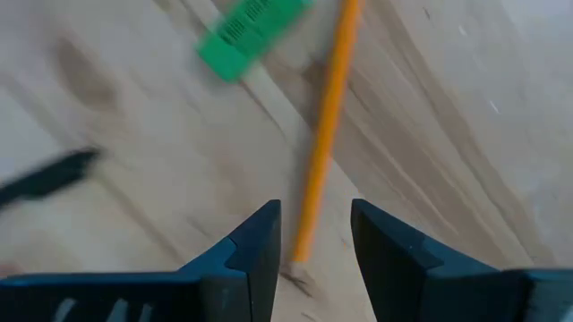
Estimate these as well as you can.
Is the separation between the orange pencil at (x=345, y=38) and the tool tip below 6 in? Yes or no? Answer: yes
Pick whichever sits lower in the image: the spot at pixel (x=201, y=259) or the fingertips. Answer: the spot at pixel (x=201, y=259)
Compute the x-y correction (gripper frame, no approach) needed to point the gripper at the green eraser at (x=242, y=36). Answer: left by 1.2 in / up by 2.4 in
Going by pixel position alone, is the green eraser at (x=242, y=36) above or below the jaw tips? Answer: above
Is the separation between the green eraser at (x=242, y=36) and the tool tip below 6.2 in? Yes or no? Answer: yes
